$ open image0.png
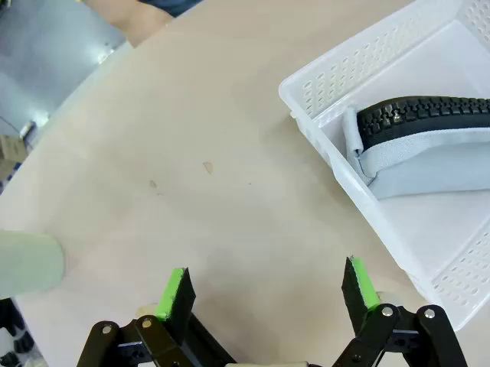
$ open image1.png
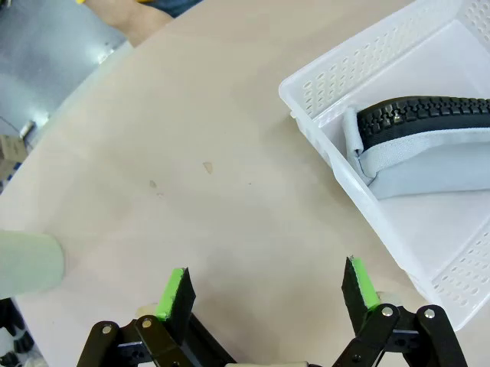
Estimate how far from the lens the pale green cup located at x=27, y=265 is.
Around 8.8 inches.
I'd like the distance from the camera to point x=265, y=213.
Around 9.7 inches.
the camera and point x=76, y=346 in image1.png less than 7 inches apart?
No.
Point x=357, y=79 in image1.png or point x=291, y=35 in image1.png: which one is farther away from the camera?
Point x=291, y=35 in image1.png.
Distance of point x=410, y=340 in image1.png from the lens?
Around 3.1 inches.
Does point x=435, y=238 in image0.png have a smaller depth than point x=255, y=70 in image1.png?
Yes.
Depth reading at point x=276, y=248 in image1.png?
Around 9.4 inches.
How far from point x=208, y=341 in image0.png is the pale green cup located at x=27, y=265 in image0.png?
Around 8.1 inches.
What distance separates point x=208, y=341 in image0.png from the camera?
Around 9.0 inches.
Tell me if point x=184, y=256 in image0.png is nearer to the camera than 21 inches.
Yes.
